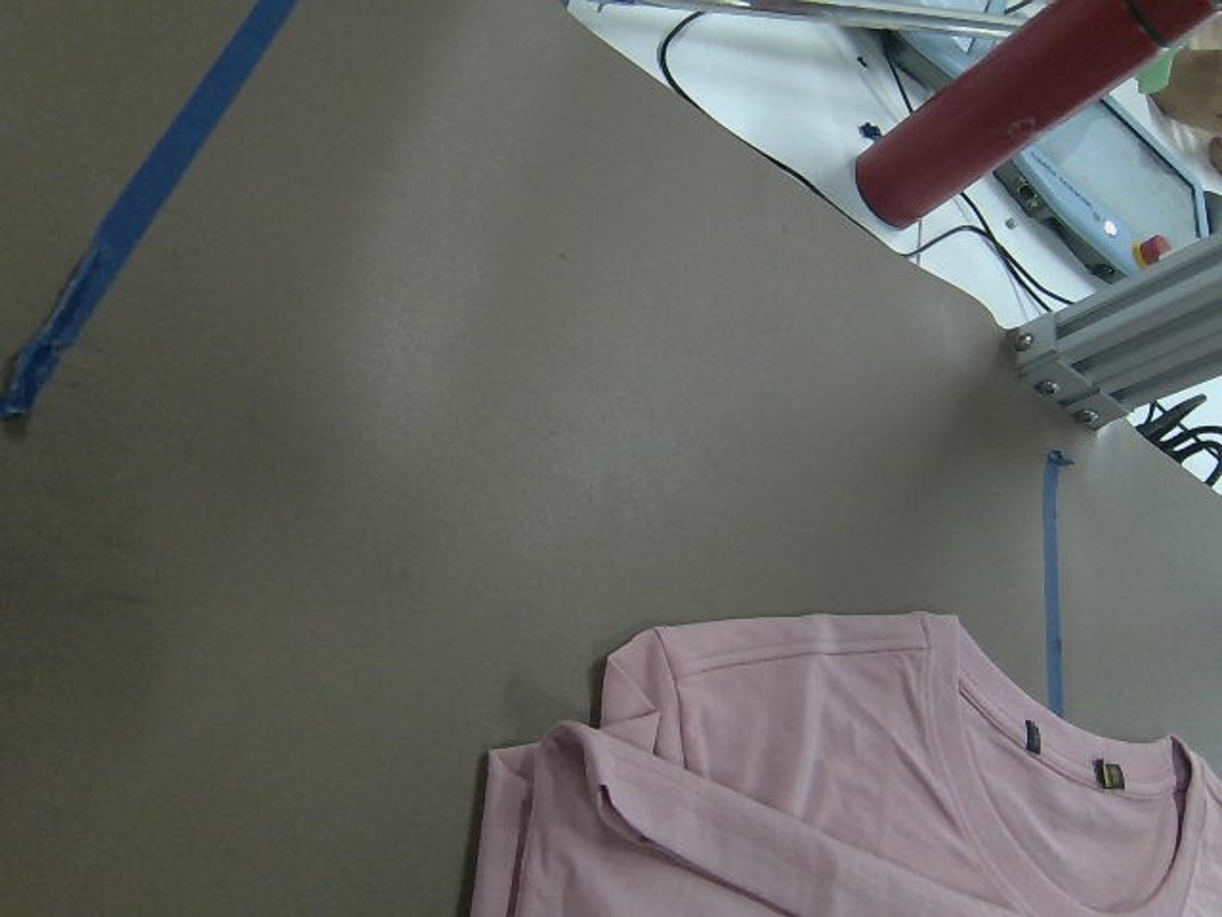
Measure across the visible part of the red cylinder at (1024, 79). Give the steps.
Real span ≈ 6.0 cm
Edge pixels: (999, 44), (1055, 123)
Apparent span = √((1055 − 999)² + (123 − 44)²) = 97 px
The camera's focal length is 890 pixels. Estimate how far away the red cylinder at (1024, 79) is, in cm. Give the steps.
Distance = focal length × real span ÷ apparent span = 890 × 6.0 ÷ 97 = 55.1 cm
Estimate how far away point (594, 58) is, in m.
0.37
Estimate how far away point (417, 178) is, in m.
0.30
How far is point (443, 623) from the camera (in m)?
0.25
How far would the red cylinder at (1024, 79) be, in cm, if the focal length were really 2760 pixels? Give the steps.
Distance = focal length × real span ÷ apparent span = 2760 × 6.0 ÷ 97 = 170.7 cm
